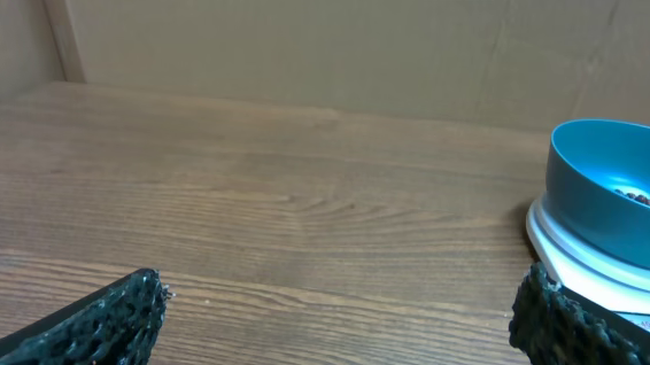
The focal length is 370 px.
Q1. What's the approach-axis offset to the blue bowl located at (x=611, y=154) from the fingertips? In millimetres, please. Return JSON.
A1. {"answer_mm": 280}

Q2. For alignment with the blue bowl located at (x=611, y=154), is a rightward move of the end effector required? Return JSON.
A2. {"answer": true}

